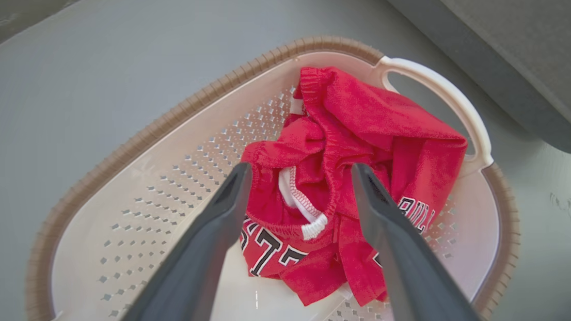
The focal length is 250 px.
(1) is the point at column 85, row 278 more distant from the lens than the glossy perforated plastic basket at column 133, row 205
Format: JSON
Solution: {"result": false}
(2) The point at column 500, row 178 or the point at column 448, row 0, which one's closer? Format: JSON
Solution: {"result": "point at column 500, row 178"}
(3) Which is closer to where the photo was taken from, the point at column 298, row 265 or the point at column 310, row 52? Format: JSON
Solution: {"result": "point at column 310, row 52"}
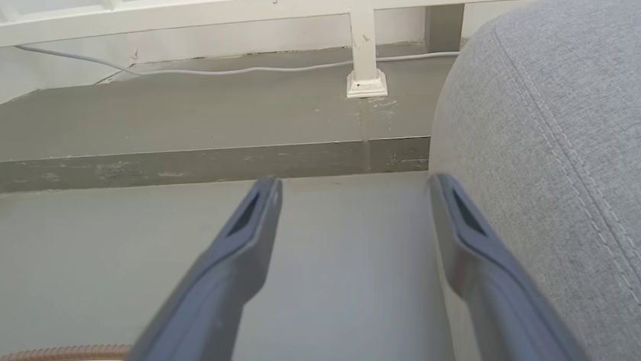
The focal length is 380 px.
(4) is the point at column 357, row 0 more distant from the lens than the point at column 547, row 97
Format: JSON
Solution: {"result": true}
(5) The point at column 524, row 290 or the point at column 21, row 24, which one's closer? Format: JSON
Solution: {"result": "point at column 524, row 290"}
(6) Which is closer to where the photo was taken from, the point at column 536, row 313 or the point at column 428, row 270? Format: JSON
Solution: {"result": "point at column 536, row 313"}
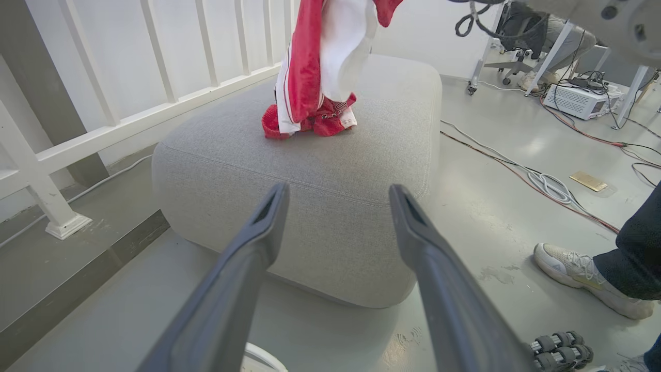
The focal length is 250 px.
(7) is the white railing at column 155, row 110 more distant from the lens than the point at column 149, row 61
Format: JSON
Solution: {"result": false}
(8) The point at column 141, row 309 or the point at column 156, row 86, which one's closer? Format: JSON
Solution: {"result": "point at column 141, row 309"}
(9) Which is closer to where the photo was taken from, the point at column 110, row 352 or the point at column 594, row 191? Format: JSON
Solution: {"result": "point at column 110, row 352"}
